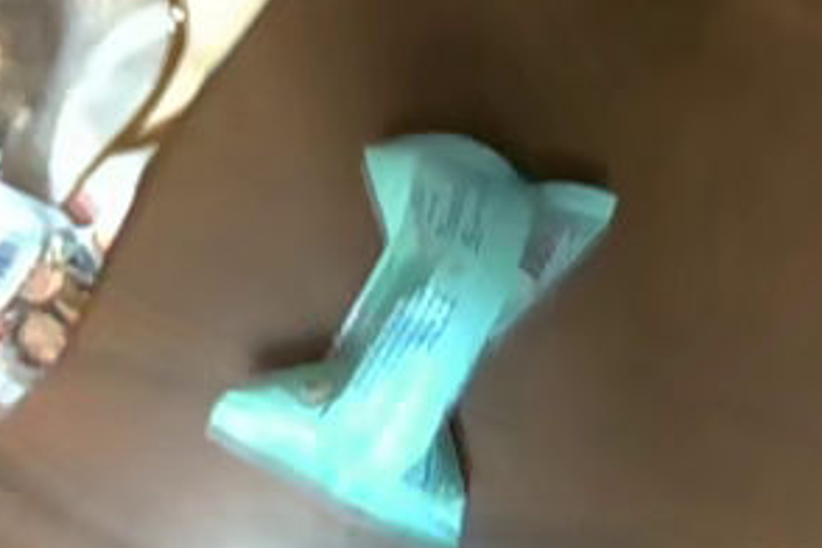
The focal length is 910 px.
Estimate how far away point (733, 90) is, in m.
0.302
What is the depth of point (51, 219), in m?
0.311
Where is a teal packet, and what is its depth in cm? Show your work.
Pixel: (339, 420)
Opposite edges: (326, 493), (489, 153)
Apparent size = sqrt((489 - 326)**2 + (493 - 153)**2) = 377 px
True size ~ 12.1 cm
Depth = focal length * true size / apparent size = 910 * 12.1 / 377 = 29.2 cm
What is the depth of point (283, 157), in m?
0.318
